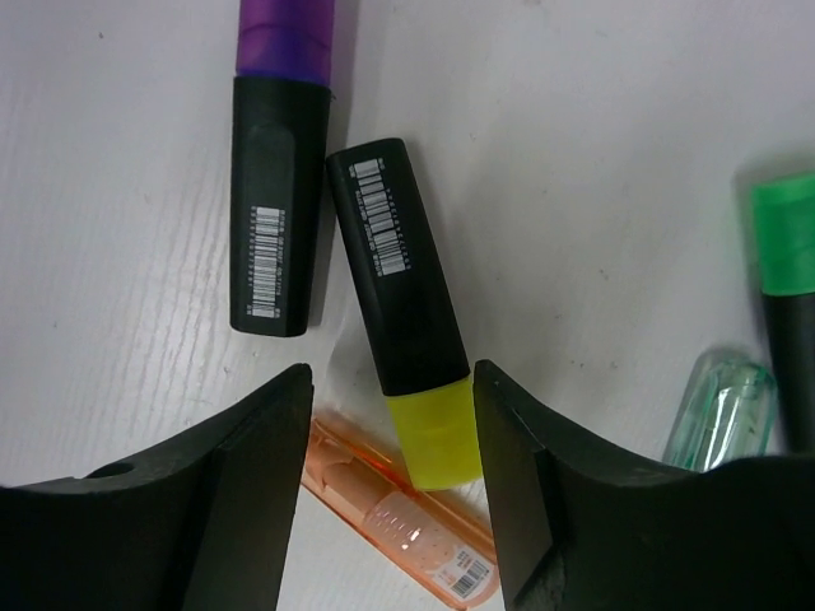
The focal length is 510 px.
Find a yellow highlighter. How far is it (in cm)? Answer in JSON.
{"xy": [417, 346], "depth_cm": 14.5}
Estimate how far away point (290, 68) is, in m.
0.133
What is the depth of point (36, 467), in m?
0.173
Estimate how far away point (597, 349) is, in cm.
15.7
